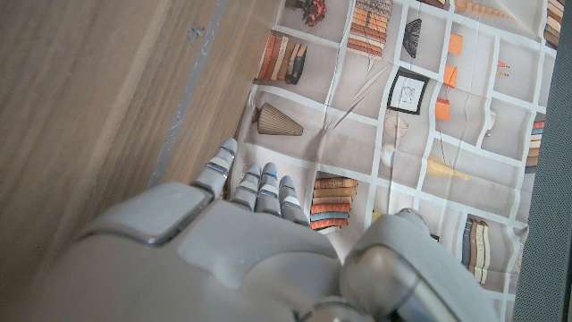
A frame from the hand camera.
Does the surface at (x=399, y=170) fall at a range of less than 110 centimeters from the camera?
yes
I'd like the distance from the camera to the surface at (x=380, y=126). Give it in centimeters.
approx. 54.3 centimeters
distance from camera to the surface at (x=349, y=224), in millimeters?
approx. 511 millimeters
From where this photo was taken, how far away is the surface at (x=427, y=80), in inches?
approx. 22.4 inches
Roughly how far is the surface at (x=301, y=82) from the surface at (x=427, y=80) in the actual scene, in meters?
approx. 0.366 meters
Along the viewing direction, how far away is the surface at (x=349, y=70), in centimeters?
approx. 54.4 centimeters
